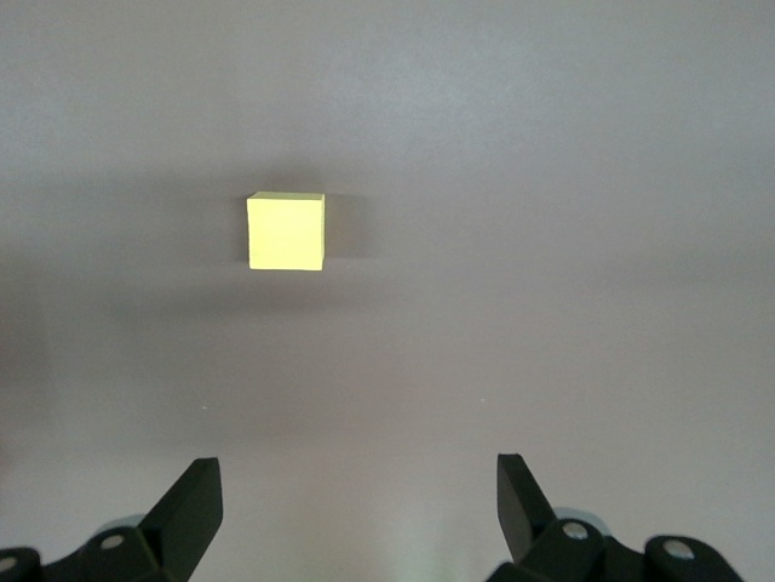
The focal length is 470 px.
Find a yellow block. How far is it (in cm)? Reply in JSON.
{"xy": [286, 223], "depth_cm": 39.2}
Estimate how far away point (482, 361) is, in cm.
51.3
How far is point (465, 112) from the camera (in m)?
0.430
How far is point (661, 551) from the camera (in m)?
0.095
